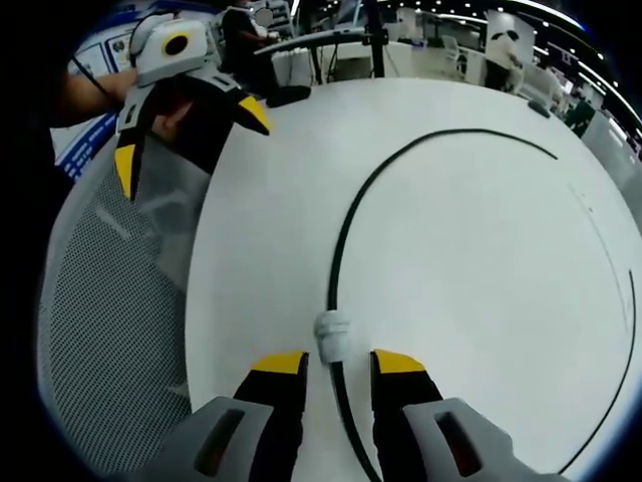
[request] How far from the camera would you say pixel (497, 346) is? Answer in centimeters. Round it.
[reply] Approximately 11 centimeters
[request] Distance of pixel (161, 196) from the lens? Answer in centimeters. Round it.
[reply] Approximately 21 centimeters
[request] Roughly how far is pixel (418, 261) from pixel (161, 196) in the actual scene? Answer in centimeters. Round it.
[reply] Approximately 31 centimeters
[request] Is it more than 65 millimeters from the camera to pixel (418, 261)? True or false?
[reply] True
